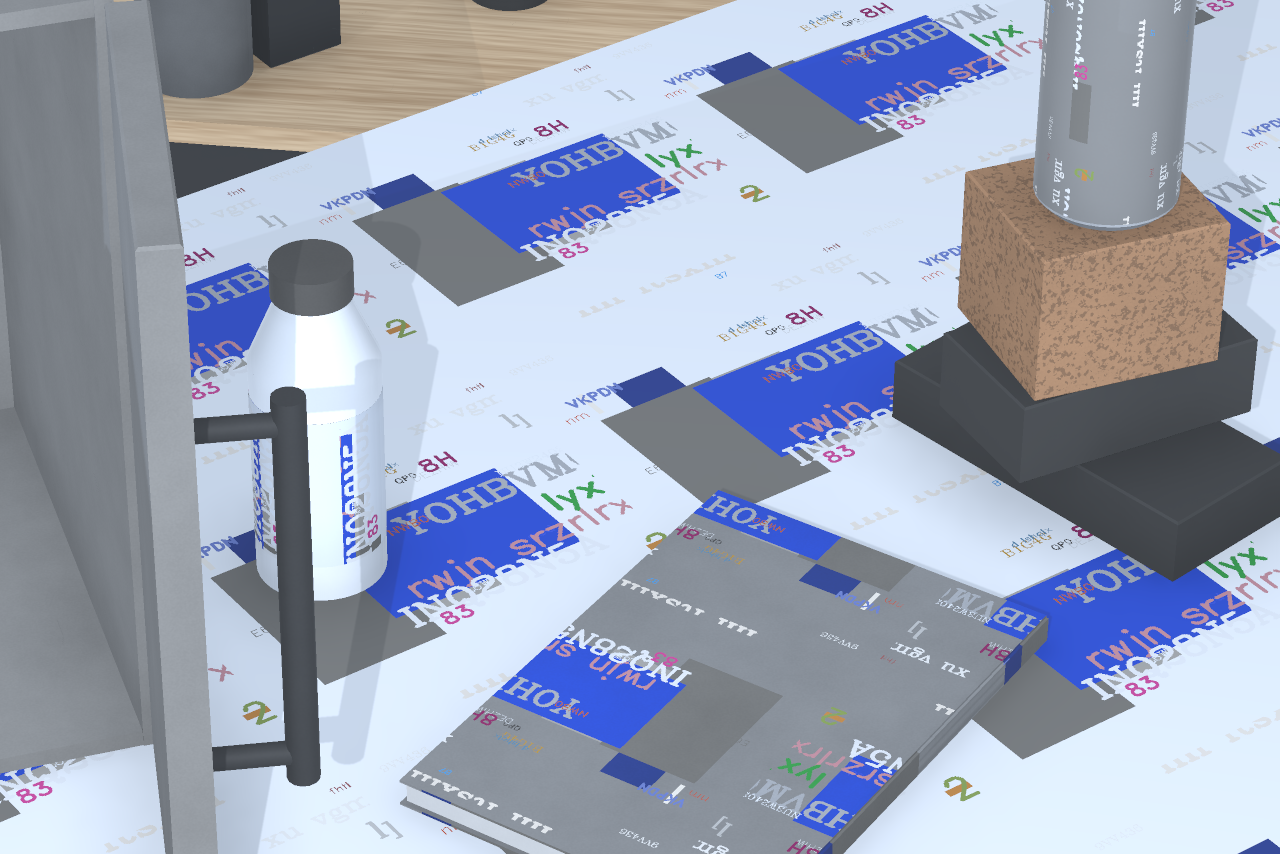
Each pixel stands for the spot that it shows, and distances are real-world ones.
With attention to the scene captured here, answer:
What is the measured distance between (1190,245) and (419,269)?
1.140 ft

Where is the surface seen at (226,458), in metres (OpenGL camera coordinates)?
(-0.157, -0.012, -1.747)

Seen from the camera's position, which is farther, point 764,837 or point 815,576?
point 815,576

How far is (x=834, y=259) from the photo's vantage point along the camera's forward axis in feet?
6.12

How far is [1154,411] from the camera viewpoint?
5.595 ft

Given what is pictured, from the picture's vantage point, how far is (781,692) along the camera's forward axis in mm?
1615

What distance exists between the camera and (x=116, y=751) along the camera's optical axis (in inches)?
63.07

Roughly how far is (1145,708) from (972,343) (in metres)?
0.16

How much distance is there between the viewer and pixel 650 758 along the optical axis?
5.198 feet

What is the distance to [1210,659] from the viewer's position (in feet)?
5.42

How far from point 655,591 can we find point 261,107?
115.3 centimetres

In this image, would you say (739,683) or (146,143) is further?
(739,683)

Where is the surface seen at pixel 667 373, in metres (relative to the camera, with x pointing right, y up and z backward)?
(0.011, 0.021, -1.797)

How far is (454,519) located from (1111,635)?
0.25 metres

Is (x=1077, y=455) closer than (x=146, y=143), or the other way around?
(x=146, y=143)

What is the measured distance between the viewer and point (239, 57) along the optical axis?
2773mm

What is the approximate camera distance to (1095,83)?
1.62 meters
